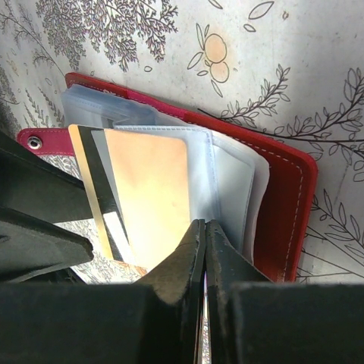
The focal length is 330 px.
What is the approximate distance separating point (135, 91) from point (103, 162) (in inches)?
1.44

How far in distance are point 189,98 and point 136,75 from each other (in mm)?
35

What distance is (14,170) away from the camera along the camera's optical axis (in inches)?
6.79

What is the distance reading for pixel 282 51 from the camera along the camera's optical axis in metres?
0.095

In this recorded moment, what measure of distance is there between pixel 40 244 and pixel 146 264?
60 mm

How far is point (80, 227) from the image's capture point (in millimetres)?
311

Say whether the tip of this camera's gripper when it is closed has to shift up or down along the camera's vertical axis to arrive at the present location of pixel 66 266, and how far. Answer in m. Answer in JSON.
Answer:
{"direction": "down", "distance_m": 0.019}

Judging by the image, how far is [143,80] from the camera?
15.0cm

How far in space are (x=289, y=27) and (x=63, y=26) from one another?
139 mm

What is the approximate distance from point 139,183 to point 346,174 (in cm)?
9.0

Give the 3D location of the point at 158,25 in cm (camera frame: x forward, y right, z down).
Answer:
(12.9, -0.9, -6.1)

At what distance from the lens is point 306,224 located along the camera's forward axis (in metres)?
0.111

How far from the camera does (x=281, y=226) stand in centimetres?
11.8

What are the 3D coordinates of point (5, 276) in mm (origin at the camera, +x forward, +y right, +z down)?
(160, -83, 44)

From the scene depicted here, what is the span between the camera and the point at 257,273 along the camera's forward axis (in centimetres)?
8.4

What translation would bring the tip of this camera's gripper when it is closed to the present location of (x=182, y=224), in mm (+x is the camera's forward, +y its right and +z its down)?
(9, -11, 0)

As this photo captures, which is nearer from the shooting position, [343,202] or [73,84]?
[343,202]

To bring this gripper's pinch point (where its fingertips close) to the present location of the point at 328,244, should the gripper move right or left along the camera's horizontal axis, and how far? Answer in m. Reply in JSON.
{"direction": "right", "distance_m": 0.040}

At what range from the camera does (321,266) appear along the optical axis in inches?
4.58

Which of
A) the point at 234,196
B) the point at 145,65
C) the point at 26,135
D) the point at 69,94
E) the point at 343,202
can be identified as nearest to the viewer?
the point at 343,202

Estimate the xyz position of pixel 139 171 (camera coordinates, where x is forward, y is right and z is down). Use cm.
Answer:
(14.9, -1.9, -0.5)

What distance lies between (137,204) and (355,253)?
0.098m

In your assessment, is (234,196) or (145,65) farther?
(145,65)

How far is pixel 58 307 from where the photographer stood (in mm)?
33

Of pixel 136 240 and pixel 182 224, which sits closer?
pixel 182 224

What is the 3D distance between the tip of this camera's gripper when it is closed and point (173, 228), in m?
0.020

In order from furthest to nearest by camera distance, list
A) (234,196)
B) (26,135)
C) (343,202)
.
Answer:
1. (26,135)
2. (234,196)
3. (343,202)
